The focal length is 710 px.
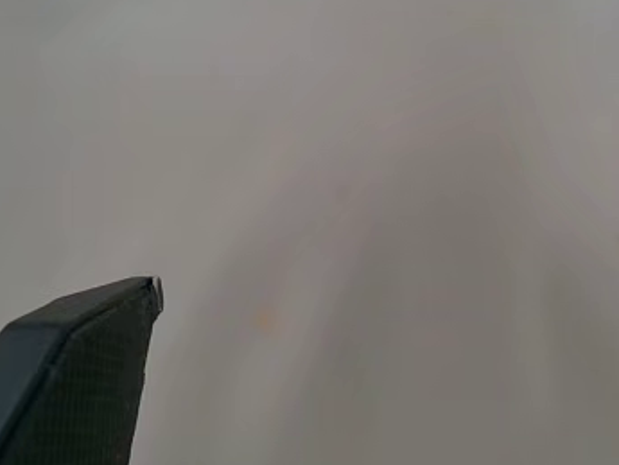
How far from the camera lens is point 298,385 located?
14.2 centimetres

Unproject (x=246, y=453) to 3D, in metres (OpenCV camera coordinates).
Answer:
(-0.011, 0.040, 0.128)

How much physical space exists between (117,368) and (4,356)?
0.017m

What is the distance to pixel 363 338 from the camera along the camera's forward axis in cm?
15.0

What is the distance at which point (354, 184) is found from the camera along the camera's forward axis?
0.189 metres

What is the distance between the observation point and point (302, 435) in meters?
0.132

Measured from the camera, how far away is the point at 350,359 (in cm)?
14.6

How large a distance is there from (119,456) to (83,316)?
0.74 inches

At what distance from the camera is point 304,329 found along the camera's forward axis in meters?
0.153

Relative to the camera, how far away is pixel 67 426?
2.84 inches

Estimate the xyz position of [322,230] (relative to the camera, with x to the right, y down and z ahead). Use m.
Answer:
(0.003, 0.000, 0.177)

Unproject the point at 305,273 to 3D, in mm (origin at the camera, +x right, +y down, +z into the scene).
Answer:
(-1, 10, 166)

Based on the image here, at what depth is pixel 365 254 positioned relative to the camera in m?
0.170

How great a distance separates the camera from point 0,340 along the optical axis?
0.075 metres
